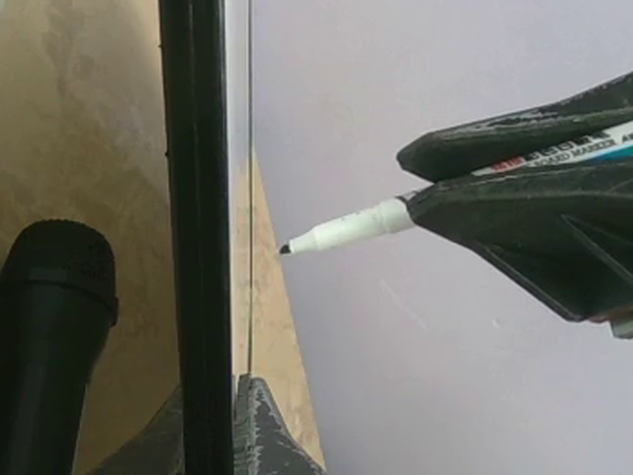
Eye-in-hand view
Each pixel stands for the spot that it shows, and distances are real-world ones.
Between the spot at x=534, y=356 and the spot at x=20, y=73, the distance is 0.484 meters.
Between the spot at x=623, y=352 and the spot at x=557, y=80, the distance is 0.239 meters.
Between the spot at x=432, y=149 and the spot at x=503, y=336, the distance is 0.473 meters.
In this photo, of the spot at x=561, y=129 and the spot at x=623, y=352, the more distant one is the spot at x=623, y=352.
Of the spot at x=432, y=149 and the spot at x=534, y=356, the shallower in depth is the spot at x=432, y=149.
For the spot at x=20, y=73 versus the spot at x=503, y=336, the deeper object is the spot at x=503, y=336.
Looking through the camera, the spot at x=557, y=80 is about 0.630 meters away.
